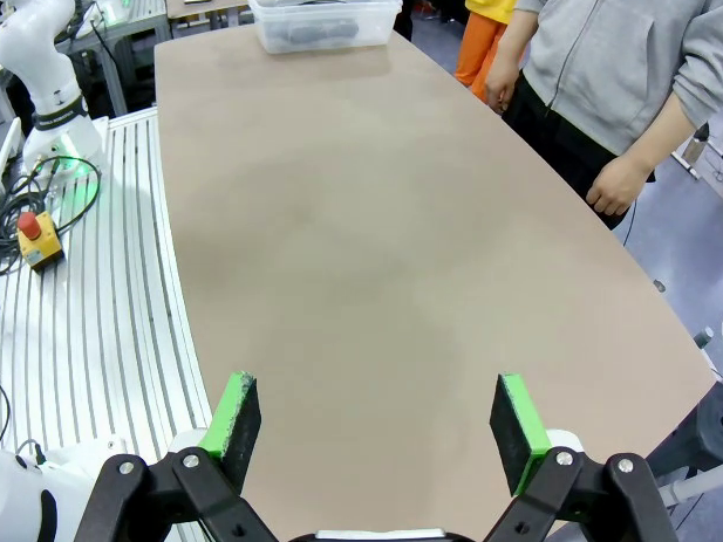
* **farther target (the surface at (544, 474), the surface at (159, 330)):** surface at (159, 330)
* **the surface at (257, 274) distance from viewpoint (cm):** 47.6
* **the surface at (633, 5) distance to camera (cm):** 52.0
* **the surface at (423, 111) range from camera (cm):** 72.0
* **measured depth of the surface at (639, 184) (cm):** 65.6
* **the surface at (159, 330) to the surface at (631, 116) dist (cm):** 87.9
